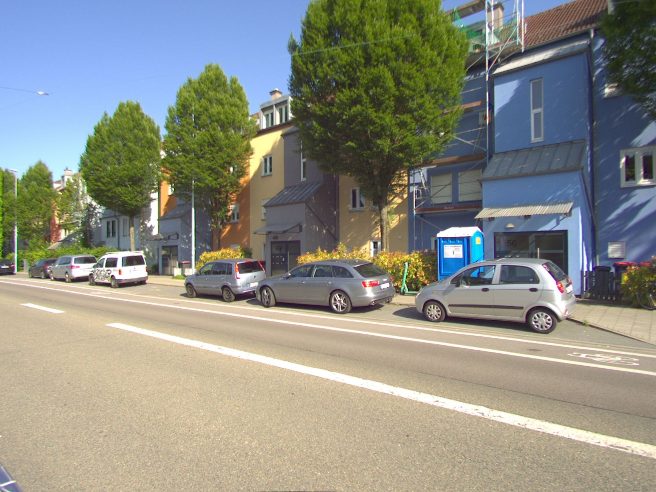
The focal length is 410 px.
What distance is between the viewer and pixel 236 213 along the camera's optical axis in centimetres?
2726

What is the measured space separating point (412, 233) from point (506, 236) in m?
5.30

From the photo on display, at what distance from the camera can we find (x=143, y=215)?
30.9 metres

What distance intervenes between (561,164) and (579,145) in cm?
146

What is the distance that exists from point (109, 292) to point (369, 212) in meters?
13.8

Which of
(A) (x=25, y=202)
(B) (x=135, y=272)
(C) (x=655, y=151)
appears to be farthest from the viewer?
(A) (x=25, y=202)

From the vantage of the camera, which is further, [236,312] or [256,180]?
[256,180]

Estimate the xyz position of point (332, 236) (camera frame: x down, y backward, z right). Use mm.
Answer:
(-469, -21662, 229)

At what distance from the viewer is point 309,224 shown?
66.4ft

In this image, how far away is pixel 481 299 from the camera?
9.54m

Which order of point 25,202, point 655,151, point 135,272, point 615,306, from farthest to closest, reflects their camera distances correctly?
point 25,202, point 135,272, point 655,151, point 615,306

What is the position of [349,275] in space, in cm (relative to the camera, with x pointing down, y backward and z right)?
(85, -1202, 61)

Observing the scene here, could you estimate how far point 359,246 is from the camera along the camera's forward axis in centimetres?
2107

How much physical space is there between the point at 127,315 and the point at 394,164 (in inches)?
449

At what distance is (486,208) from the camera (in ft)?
54.7

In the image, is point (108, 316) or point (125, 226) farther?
point (125, 226)

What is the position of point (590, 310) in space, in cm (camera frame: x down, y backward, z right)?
(157, -1080, 657)

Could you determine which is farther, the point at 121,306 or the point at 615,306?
the point at 121,306

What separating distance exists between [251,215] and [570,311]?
20456 millimetres

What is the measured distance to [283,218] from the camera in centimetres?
2094

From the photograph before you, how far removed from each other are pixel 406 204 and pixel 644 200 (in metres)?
8.52

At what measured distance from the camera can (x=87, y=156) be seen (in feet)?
95.5

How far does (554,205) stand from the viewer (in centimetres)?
1341
